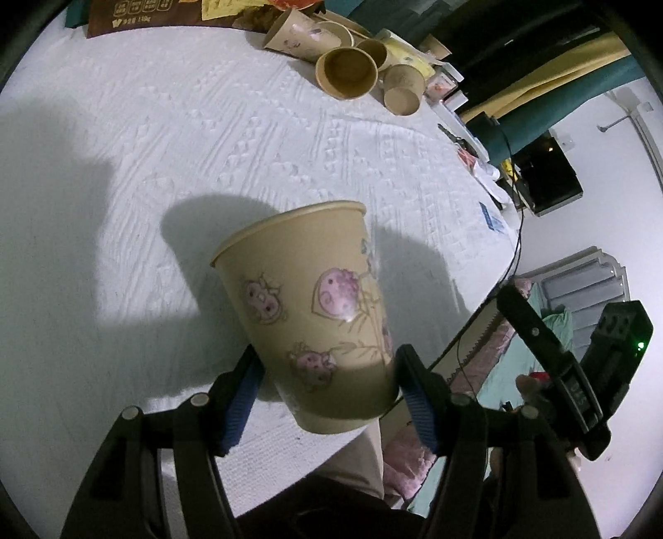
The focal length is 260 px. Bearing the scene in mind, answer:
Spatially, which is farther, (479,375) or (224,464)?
(479,375)

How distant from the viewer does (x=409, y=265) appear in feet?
0.700

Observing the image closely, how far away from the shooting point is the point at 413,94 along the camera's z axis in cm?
27.1

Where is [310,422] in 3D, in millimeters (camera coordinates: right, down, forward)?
(-7, 56, 92)

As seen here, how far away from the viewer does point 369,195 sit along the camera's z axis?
0.697 ft

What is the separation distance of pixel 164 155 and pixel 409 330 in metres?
0.216

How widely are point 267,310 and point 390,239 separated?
153 mm

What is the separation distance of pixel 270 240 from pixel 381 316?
0.051 meters

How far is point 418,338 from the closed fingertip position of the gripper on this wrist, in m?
0.098

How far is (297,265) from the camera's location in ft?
0.263

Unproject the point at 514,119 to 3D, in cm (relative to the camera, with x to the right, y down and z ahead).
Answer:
(75.9, -66.7, 65.9)

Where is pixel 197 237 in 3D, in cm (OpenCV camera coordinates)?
(-7.1, -2.5, 12.4)

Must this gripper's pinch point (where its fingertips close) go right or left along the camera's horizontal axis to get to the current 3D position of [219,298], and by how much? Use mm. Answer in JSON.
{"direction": "left", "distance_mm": 55}

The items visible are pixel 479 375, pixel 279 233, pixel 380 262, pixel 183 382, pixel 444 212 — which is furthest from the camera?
pixel 479 375

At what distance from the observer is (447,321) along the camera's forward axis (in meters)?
0.224

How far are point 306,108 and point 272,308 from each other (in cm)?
21.8

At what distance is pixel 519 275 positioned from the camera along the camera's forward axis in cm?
165.9

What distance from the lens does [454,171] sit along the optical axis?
35.9cm

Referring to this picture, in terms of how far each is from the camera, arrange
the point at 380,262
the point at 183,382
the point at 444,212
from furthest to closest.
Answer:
the point at 444,212 > the point at 380,262 > the point at 183,382

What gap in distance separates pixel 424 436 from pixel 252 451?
87 mm

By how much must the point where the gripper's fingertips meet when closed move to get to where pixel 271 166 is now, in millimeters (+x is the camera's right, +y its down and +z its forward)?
(-40, -118, 34)

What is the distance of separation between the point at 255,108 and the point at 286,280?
181mm

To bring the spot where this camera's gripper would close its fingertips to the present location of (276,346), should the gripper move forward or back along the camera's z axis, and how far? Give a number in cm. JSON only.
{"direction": "back", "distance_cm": 4.4}

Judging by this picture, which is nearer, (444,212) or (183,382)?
(183,382)

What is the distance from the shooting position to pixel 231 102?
16.1cm

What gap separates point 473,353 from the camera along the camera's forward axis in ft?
3.158

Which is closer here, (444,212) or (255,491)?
(255,491)
